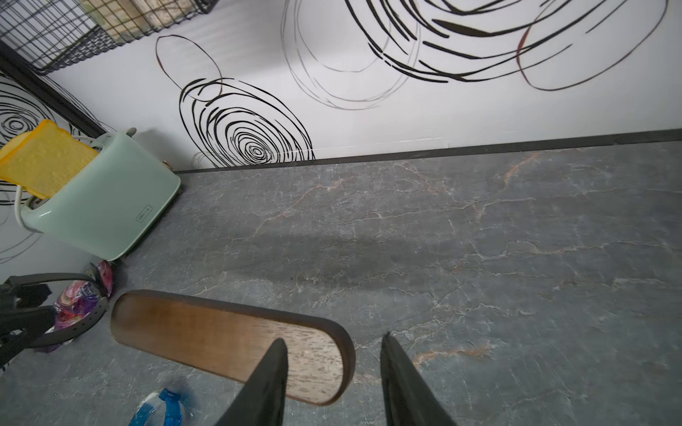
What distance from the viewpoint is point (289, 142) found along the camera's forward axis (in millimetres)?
528

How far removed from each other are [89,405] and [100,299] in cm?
17.5

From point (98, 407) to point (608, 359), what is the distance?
642mm

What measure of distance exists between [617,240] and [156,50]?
2.353ft

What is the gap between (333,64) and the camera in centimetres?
37.4

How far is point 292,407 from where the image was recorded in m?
0.278

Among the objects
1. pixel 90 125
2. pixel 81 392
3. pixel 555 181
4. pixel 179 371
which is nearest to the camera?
pixel 555 181

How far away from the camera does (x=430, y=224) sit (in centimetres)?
34.5

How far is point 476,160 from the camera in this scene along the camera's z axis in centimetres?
37.8

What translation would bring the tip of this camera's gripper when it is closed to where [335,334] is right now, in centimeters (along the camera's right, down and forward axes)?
(0.1, 2.4, 6.0)

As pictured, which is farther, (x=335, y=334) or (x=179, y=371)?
(x=179, y=371)

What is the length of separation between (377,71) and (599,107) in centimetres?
30.6

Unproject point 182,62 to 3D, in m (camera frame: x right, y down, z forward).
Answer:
(-0.274, -0.253, 0.433)

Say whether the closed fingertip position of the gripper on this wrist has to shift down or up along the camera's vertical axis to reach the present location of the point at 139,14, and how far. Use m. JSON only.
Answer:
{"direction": "up", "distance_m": 0.203}

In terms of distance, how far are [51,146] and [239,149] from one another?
0.314 metres

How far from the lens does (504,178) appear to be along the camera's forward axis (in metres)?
0.346

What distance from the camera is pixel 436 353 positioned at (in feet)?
0.857

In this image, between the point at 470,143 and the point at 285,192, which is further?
the point at 285,192

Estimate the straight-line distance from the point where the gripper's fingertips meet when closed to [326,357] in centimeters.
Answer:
6.6

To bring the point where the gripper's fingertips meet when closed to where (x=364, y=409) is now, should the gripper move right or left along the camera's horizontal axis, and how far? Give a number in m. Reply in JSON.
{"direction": "right", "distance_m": 0.032}

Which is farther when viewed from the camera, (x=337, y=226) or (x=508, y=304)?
(x=337, y=226)

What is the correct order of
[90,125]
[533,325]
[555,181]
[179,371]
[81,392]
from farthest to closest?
[90,125] → [81,392] → [179,371] → [555,181] → [533,325]

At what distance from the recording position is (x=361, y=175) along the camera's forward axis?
440 mm

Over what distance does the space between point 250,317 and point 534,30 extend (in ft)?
1.384

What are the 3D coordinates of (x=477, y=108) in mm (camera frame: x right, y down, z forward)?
(222, -148, 367)

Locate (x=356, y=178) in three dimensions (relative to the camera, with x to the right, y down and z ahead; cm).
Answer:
(4.1, -5.8, 44.0)

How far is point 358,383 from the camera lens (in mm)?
270
